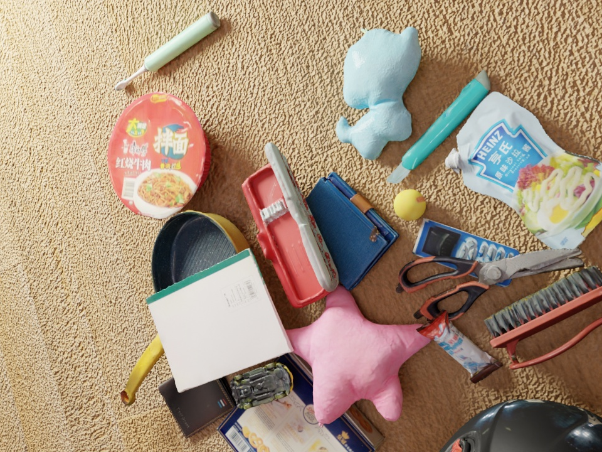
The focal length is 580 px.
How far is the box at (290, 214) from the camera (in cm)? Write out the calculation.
Opposite edges: (265, 145), (333, 291)
Physical size ~ 21.3 cm
Size in pixels = sqrt((333 - 265)**2 + (291 - 145)**2) = 161 px
Distance from the camera = focal length * physical size / size in pixels = 580 * 21.3 / 161 = 76.7 cm
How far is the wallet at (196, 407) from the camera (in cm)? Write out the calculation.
Opposite edges: (171, 412), (226, 380)
Physical size ~ 10.1 cm
Size in pixels = sqrt((226 - 171)**2 + (412 - 380)**2) = 64 px
Distance from the camera = focal length * physical size / size in pixels = 580 * 10.1 / 64 = 91.5 cm
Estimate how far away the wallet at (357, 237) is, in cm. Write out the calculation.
Opposite edges: (309, 194), (376, 262)
Physical size ~ 13.0 cm
Size in pixels = sqrt((376 - 309)**2 + (262 - 194)**2) = 95 px
Distance from the camera = focal length * physical size / size in pixels = 580 * 13.0 / 95 = 79.4 cm
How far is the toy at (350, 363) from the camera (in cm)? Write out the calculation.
Opposite edges: (288, 338), (429, 339)
Physical size ~ 18.5 cm
Size in pixels = sqrt((429 - 288)**2 + (339 - 338)**2) = 141 px
Distance from the camera = focal length * physical size / size in pixels = 580 * 18.5 / 141 = 76.1 cm
